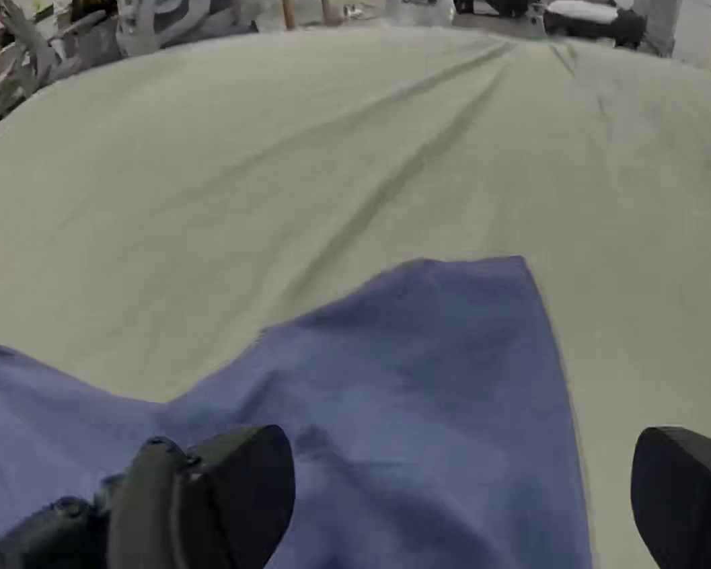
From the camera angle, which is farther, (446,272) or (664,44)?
(664,44)

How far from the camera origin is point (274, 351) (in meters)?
0.194

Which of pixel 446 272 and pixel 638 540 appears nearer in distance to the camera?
pixel 638 540

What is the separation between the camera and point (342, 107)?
402 millimetres

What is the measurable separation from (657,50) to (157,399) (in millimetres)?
3325

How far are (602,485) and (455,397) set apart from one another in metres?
0.082

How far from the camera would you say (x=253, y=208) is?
0.297 meters

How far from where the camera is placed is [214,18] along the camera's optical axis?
1.105 m

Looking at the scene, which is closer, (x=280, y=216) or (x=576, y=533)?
(x=576, y=533)

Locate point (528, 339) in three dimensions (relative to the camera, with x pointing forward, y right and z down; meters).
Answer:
(0.179, 0.086, 0.030)

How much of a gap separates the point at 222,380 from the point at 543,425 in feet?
0.510

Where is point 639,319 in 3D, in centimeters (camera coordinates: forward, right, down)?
(18.2, 16.5, 2.4)

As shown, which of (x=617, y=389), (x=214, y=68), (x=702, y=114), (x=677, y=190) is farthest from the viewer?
(x=214, y=68)

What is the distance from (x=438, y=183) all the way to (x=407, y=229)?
0.191 ft

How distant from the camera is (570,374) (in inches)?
6.77

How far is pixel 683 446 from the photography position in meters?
0.061

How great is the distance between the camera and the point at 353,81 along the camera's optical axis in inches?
17.96

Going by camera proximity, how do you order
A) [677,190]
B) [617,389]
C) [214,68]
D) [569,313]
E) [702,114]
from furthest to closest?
[214,68]
[702,114]
[677,190]
[569,313]
[617,389]

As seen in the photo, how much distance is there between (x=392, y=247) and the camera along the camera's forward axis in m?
0.250

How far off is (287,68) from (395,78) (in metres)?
0.189

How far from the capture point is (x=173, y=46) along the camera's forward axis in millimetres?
1093

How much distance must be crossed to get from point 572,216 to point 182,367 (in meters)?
0.280

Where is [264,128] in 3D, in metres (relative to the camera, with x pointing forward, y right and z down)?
(0.392, -0.106, -0.164)
